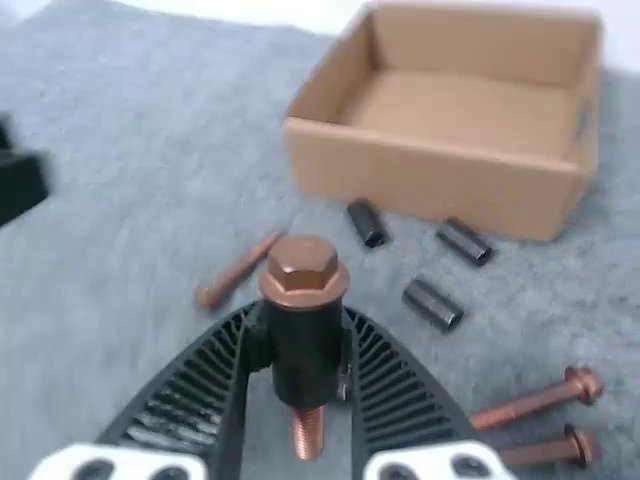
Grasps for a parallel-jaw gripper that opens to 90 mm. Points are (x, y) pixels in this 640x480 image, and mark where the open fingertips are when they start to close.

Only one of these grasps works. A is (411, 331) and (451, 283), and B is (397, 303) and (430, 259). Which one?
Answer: A

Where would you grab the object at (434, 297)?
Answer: [[409, 326], [450, 286]]

